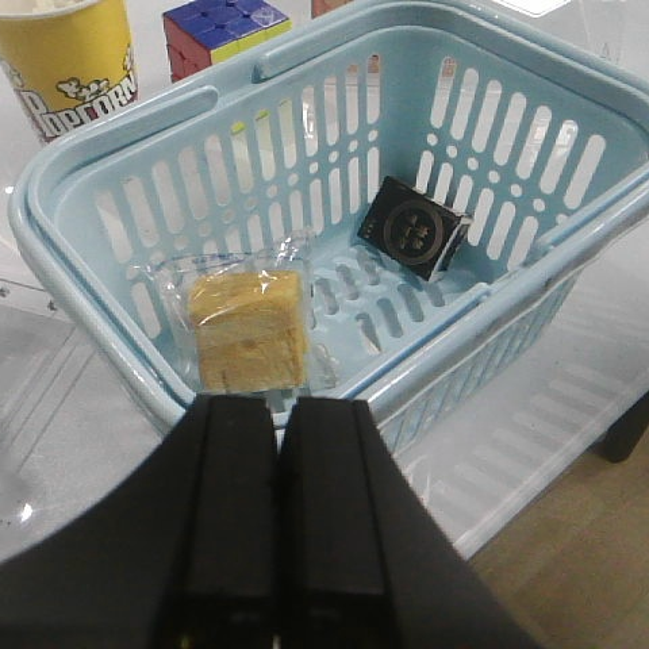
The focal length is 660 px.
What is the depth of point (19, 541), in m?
0.412
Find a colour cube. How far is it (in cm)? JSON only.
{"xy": [207, 30], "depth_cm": 60.5}
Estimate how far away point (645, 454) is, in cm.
123.0
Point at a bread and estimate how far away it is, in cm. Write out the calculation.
Position in the image: (244, 314)
Edges: (196, 336), (304, 326)
Apparent span = √((304 − 196)² + (336 − 326)²) = 108 px
Physical span ≈ 6.9 cm
Distance = focal length × physical span ÷ apparent span = 660 × 6.9 ÷ 108 = 42.2 cm
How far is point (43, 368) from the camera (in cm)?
49.4
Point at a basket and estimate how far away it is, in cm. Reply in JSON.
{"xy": [448, 98], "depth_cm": 45.7}
